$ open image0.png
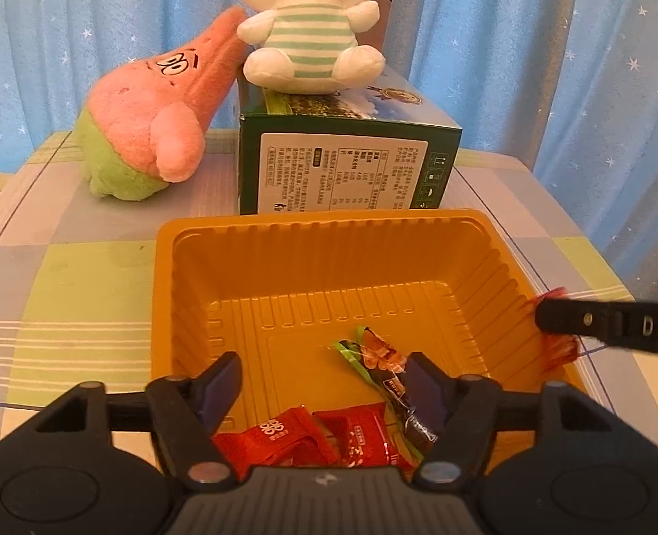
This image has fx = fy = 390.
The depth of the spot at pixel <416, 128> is 12.8 in.
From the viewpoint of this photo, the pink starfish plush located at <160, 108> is 13.1 in away.
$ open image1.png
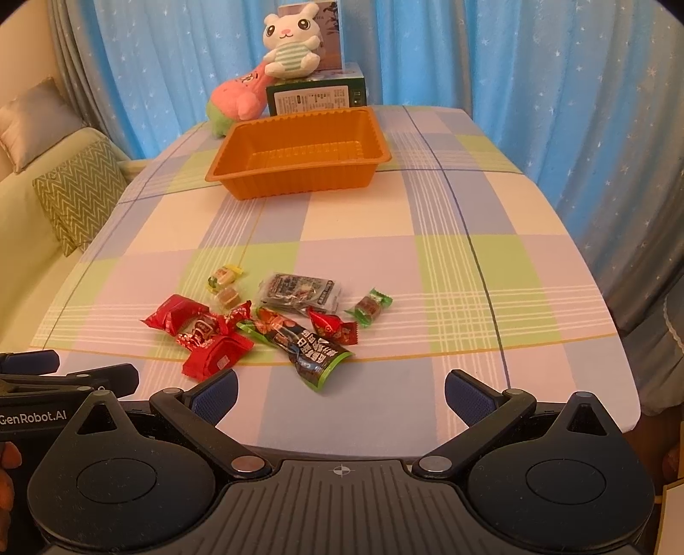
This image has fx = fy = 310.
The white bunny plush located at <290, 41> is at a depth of 19.2 in.
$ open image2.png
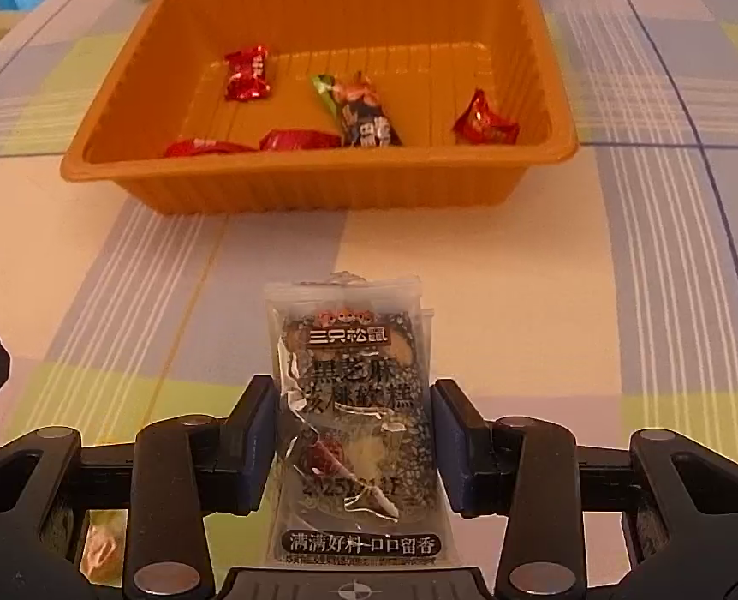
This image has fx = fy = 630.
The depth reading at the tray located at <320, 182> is 12.8 in.
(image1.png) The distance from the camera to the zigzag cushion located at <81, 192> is 35.8 in.
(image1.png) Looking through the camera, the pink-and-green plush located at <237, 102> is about 23.4 in away.
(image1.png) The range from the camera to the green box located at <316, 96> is 21.7 in.
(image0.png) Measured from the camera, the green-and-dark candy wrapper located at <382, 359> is 10.5 in away.
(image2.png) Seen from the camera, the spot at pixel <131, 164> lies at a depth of 12.1 in.
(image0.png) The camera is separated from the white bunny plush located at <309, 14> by 10.7 in.
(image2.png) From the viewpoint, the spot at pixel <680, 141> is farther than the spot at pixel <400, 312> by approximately 8.6 in.
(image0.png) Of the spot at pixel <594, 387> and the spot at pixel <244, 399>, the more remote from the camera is the spot at pixel <594, 387>.
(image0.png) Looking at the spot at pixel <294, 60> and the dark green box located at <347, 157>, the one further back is the dark green box located at <347, 157>.
